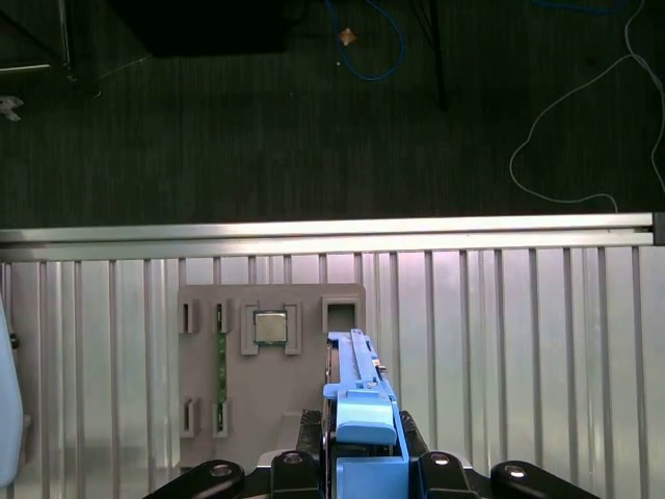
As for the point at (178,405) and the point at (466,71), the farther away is the point at (466,71).
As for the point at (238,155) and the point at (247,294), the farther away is the point at (238,155).
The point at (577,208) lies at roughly 1.30 meters from the camera.
